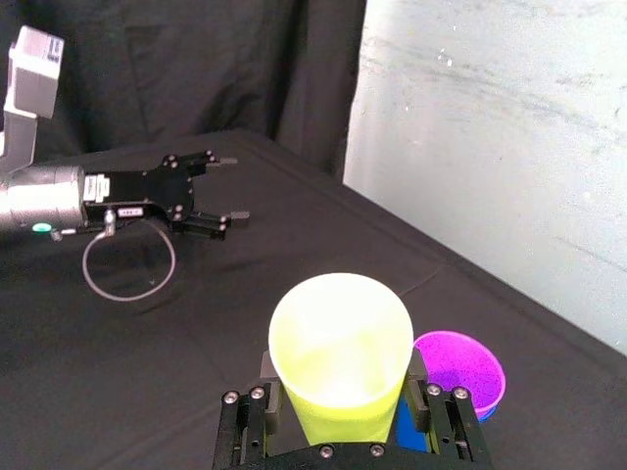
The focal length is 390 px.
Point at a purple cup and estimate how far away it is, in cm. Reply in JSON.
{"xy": [458, 361], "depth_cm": 29.8}
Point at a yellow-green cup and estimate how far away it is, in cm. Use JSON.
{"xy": [340, 338], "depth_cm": 18.6}
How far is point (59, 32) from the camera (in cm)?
64.5
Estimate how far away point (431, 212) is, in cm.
87.7
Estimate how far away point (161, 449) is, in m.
0.29
